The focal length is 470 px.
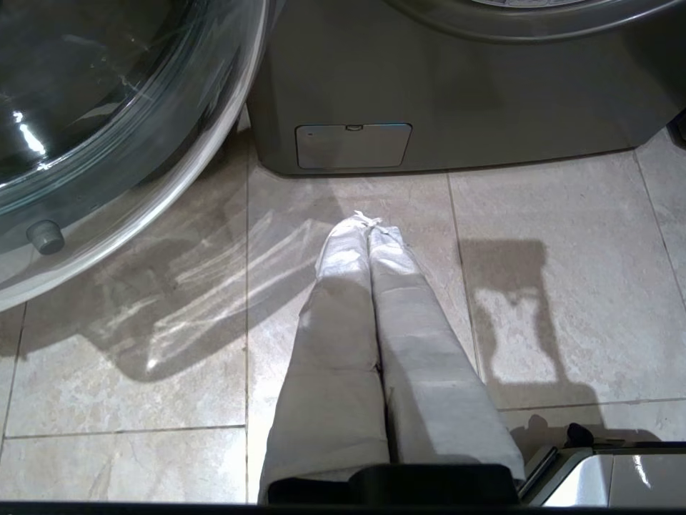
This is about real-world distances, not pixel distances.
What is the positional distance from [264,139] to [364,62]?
204mm

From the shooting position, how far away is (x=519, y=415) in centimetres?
65.3

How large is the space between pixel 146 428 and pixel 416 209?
0.51 meters

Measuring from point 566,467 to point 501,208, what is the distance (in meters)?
0.45

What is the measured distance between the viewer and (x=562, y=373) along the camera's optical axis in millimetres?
677

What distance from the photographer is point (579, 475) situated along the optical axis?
0.40 metres

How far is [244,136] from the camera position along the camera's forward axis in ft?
2.58

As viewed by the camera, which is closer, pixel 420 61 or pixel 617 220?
pixel 420 61

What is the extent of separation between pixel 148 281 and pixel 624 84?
0.72 m

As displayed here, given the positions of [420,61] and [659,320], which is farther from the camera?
[659,320]

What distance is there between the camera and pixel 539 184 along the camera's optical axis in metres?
0.78

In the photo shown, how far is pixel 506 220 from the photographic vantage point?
2.486 feet

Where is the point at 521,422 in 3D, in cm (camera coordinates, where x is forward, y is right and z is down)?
(65.1, 24.6, 22.9)

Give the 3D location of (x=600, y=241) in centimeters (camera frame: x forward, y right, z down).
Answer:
(75.3, 40.7, -2.5)

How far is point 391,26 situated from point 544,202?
16.88 inches

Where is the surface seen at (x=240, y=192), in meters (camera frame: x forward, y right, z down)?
(0.750, -0.168, -0.106)

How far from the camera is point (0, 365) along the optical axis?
636 millimetres

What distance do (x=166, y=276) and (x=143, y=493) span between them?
299 mm

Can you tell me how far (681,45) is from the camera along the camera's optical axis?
1.866 feet

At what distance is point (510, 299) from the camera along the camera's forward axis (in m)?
0.71
